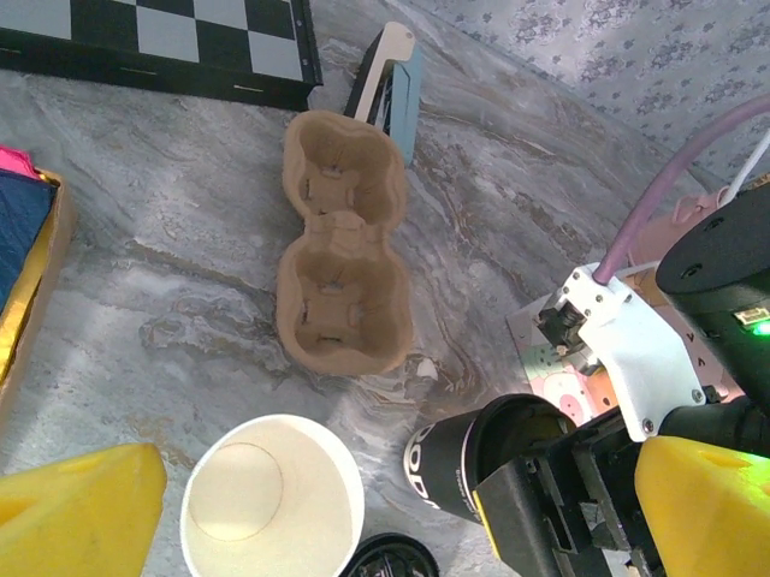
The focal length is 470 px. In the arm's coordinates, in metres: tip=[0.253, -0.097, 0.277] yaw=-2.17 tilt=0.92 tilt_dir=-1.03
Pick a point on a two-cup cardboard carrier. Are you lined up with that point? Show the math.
Two-cup cardboard carrier: at (343, 241)
Spot straight below the gripper: (206, 466)
Gap right in the image ≈ 0.071 m
Gap up in the image ≈ 0.161 m
Image right, in the arm's axes = (cos(yaw), sin(yaw)) = (cos(-2.17), sin(-2.17)) = (-0.564, -0.826)
Image up, in the arm's axes = (-sin(yaw), cos(yaw)) = (0.826, -0.564)
Move = gap right × image right + gap up × image up = 0.071 × (-0.564, -0.826) + 0.161 × (0.826, -0.564) = (0.093, -0.149) m
New position = tip + move = (0.253, -0.097) + (0.093, -0.149) = (0.346, -0.246) m
Distance to move = √(0.093² + (-0.149)²) = 0.176 m
Lined up (within 0.02 m)? 0.176 ≥ 0.02, so no
